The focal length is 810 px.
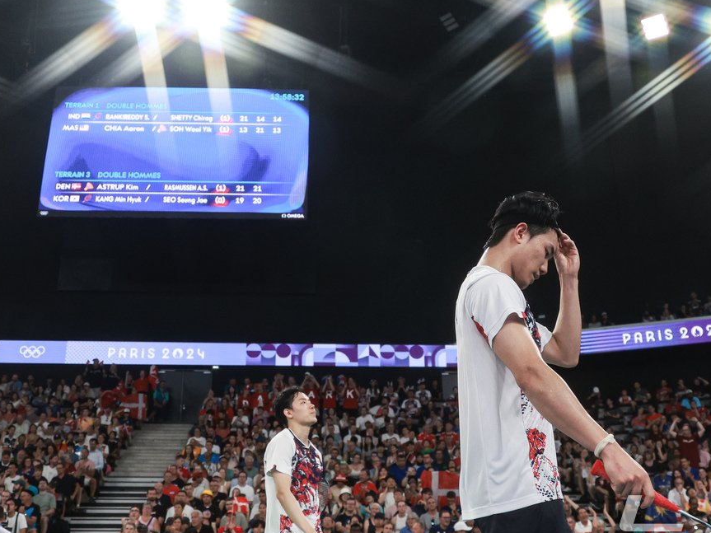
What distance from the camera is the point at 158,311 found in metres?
21.5

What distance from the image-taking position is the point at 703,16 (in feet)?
58.3

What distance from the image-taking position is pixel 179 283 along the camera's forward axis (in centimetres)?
2079

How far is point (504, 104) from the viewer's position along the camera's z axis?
75.1ft

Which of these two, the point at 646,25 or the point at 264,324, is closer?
the point at 646,25

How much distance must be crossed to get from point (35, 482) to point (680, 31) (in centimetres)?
1664

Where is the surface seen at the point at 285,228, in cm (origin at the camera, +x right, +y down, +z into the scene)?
(-178, -97, 2051)

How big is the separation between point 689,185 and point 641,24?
6897 mm

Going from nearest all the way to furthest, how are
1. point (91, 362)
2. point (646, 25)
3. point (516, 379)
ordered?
1. point (516, 379)
2. point (646, 25)
3. point (91, 362)

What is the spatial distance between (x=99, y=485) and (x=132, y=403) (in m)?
3.95

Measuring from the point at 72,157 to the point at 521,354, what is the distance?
16.8m

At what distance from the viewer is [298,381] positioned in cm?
2087

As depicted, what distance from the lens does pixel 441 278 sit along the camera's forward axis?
2229 centimetres

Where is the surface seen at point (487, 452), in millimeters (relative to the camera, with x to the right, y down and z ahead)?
(400, 563, 2488)

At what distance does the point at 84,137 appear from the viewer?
17617mm

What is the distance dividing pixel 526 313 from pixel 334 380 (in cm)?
1860

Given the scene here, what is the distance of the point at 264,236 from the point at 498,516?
18586 millimetres

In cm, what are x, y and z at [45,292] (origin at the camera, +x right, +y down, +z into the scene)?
(-825, 69, 2160)

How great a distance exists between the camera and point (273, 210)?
17318 mm

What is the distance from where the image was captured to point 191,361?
20.1 m

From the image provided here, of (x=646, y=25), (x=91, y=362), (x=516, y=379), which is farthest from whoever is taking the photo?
(x=91, y=362)

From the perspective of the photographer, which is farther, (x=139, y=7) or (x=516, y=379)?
(x=139, y=7)
